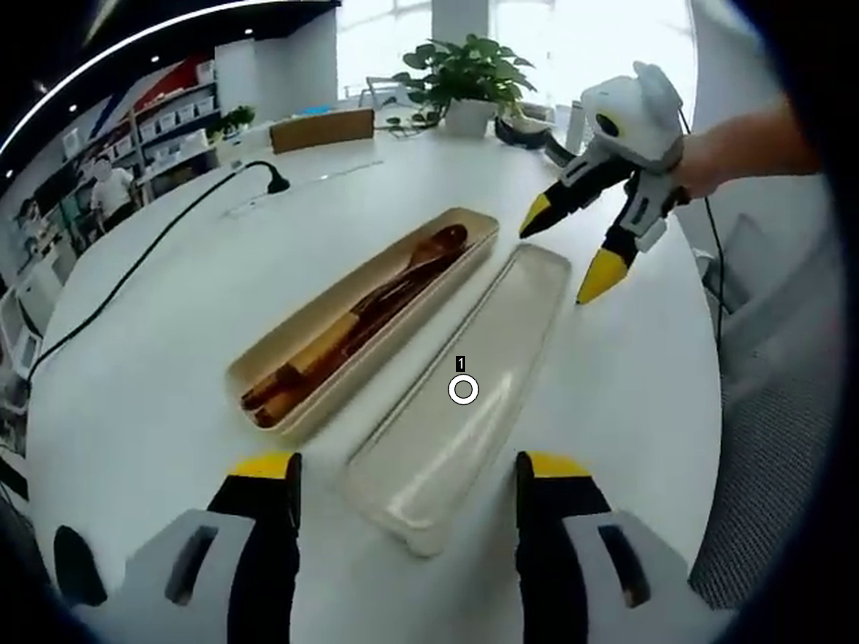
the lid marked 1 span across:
2.2 inches
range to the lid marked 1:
5.7 inches
